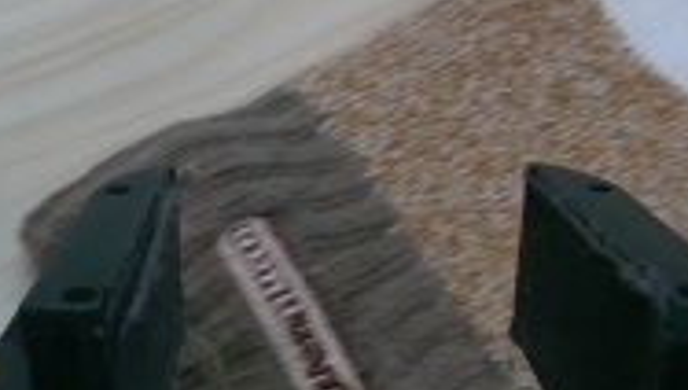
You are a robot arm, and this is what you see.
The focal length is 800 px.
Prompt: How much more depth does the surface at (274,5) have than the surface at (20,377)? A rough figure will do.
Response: The surface at (274,5) sits deeper in the scene than the surface at (20,377), by 13 centimeters.

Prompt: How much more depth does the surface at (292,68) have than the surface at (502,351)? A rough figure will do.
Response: The surface at (292,68) sits deeper in the scene than the surface at (502,351), by 3 centimeters.

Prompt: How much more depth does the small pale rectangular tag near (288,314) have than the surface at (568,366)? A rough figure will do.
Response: The small pale rectangular tag near (288,314) sits deeper in the scene than the surface at (568,366), by 6 centimeters.

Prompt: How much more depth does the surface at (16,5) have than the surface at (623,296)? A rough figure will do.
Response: The surface at (16,5) sits deeper in the scene than the surface at (623,296), by 10 centimeters.

